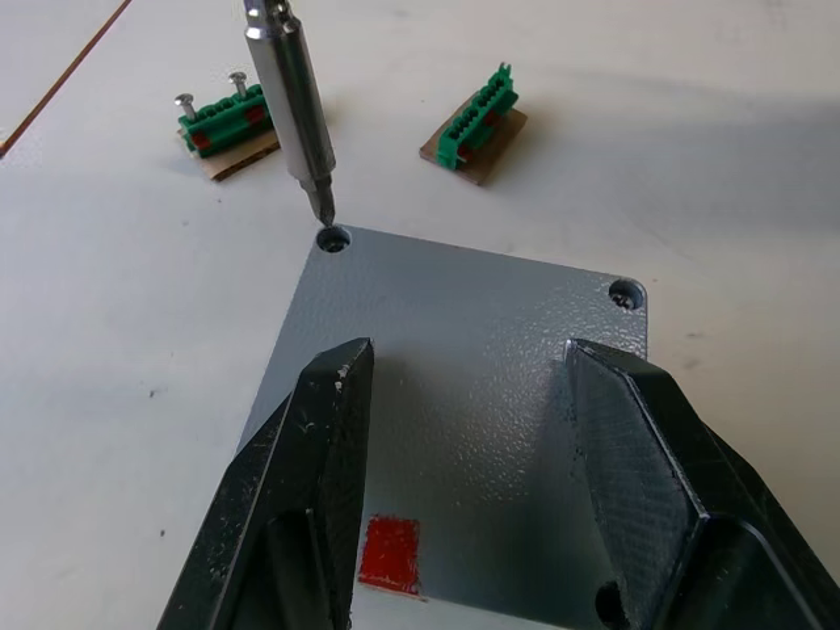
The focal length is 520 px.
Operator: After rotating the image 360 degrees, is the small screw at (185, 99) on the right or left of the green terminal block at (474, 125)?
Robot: Left
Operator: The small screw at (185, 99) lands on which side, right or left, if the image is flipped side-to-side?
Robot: Right
